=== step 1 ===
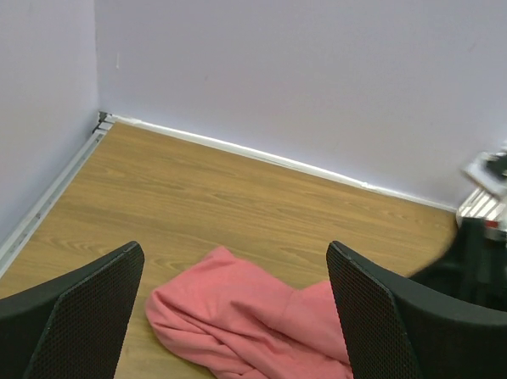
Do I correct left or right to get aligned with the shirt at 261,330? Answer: right
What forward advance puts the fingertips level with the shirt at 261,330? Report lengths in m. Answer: 0.06
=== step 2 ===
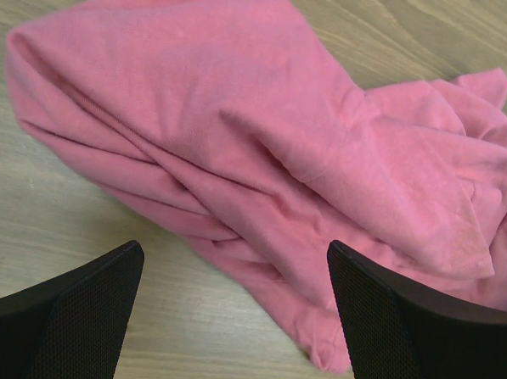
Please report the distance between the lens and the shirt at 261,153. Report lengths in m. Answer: 0.17
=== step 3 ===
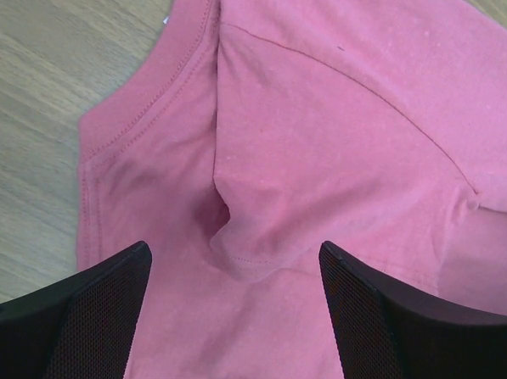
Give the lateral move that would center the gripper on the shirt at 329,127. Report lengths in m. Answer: 0.06 right
